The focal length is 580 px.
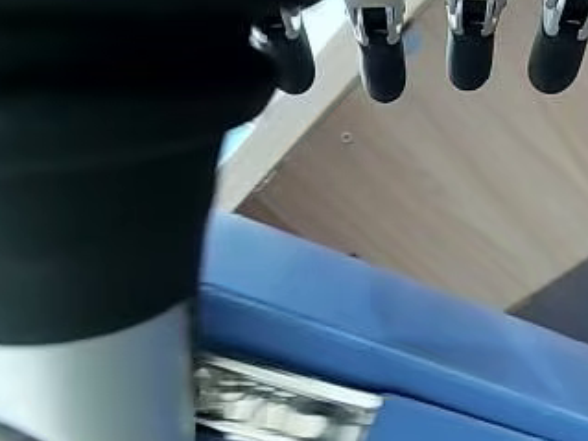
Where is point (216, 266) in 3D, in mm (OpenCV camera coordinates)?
(-11, 7, 88)

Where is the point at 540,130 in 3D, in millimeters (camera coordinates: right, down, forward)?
(251, -92, 567)

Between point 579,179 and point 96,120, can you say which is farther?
point 579,179

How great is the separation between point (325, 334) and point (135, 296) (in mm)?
35

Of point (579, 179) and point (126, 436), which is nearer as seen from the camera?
point (126, 436)

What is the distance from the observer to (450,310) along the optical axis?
0.334ft

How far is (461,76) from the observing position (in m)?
0.195

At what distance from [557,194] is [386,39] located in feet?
1.628

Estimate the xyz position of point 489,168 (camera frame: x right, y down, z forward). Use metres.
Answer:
(0.210, -0.056, 0.605)

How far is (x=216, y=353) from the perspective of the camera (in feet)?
0.270

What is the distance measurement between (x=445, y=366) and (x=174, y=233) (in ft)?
0.161

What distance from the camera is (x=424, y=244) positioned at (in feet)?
2.211

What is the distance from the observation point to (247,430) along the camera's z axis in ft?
0.271

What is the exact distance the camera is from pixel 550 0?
0.144 m

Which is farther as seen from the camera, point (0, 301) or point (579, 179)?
point (579, 179)

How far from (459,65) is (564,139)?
17.10 inches

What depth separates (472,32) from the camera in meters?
0.174

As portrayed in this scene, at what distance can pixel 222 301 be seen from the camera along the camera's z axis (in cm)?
8.1

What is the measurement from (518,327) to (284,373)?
0.050 metres

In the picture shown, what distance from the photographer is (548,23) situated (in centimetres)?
15.2
